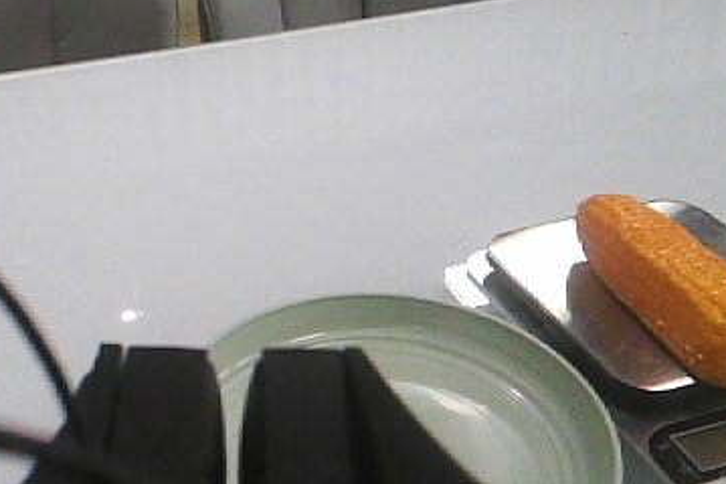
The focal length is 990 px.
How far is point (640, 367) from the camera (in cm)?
45.6
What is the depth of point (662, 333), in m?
0.46
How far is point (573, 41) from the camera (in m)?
0.92
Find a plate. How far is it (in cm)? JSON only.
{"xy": [500, 399], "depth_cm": 48.3}
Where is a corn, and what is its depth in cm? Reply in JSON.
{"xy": [724, 327], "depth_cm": 42.7}
